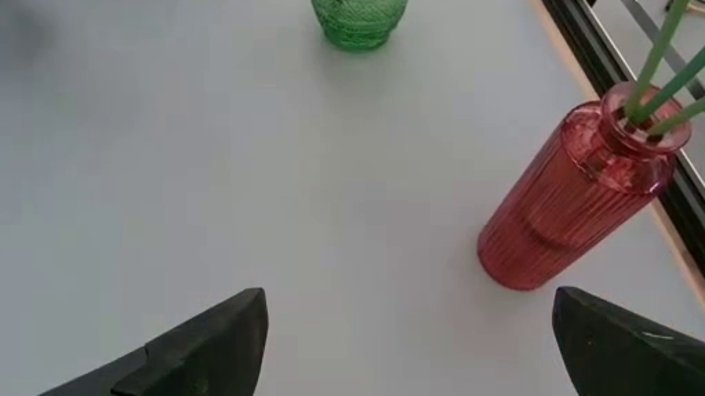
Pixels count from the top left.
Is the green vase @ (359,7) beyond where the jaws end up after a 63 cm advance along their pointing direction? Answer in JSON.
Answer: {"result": false}
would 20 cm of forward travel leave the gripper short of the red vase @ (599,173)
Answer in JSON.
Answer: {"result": false}
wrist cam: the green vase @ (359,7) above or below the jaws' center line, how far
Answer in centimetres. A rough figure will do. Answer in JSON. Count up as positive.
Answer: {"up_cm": 9}
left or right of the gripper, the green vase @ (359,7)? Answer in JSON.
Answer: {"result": "left"}
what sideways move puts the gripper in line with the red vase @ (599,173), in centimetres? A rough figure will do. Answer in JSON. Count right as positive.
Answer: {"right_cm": 8}
